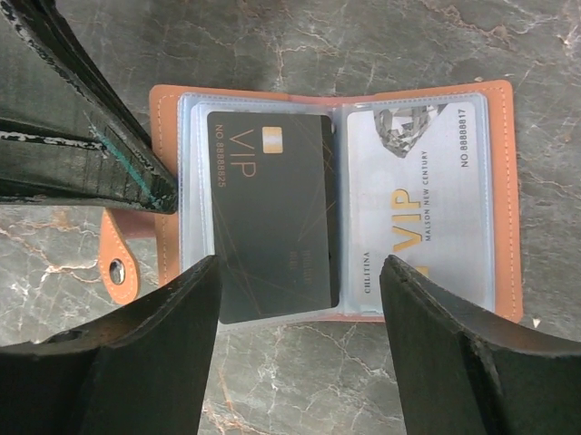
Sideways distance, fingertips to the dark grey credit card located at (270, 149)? 0.012 meters left
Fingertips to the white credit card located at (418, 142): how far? 0.073 meters
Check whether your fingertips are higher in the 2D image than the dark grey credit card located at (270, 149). no
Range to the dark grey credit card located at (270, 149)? 0.162 meters
